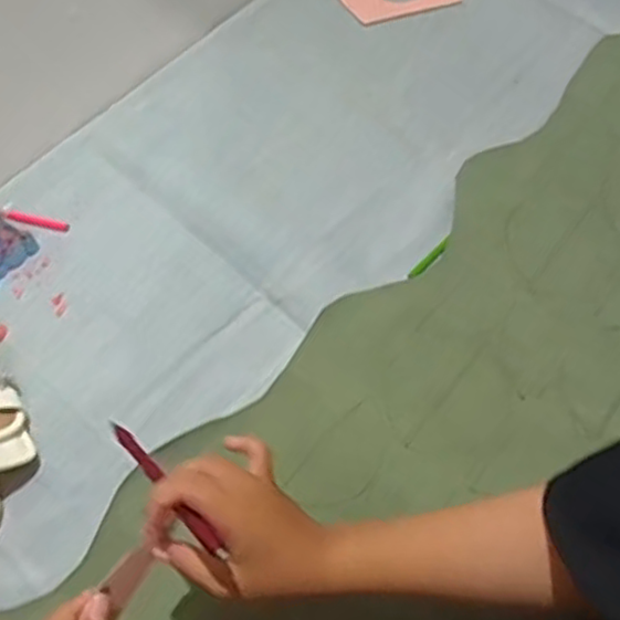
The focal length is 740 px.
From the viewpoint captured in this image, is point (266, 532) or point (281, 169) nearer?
point (266, 532)

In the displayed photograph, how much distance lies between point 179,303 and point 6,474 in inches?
8.09

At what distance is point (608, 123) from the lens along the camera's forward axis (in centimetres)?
74.6

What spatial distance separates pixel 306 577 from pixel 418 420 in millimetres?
206

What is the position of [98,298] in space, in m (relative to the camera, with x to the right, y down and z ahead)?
(-0.201, -0.011, 0.724)

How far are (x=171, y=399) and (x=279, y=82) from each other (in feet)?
1.21

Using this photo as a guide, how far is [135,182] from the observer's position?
777 millimetres

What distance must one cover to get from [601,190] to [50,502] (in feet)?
1.88

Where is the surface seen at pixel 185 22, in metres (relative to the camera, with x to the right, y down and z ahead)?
(-0.140, -0.324, 0.835)

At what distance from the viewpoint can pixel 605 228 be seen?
0.68 metres

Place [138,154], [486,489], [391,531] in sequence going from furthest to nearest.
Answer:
[138,154]
[486,489]
[391,531]

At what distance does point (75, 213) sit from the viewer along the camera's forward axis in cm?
77.0

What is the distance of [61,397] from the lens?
0.67m

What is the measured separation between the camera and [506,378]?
0.64 meters

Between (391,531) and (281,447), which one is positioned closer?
(391,531)

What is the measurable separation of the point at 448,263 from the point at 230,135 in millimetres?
277

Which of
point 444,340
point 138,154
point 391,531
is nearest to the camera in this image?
point 391,531

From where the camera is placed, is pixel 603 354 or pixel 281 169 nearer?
pixel 603 354

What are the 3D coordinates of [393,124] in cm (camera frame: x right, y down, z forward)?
(8.8, -19.4, 76.7)

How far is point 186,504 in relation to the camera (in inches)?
18.07

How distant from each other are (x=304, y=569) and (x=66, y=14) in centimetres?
60.3

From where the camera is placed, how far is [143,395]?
2.216ft

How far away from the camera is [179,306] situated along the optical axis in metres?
0.71
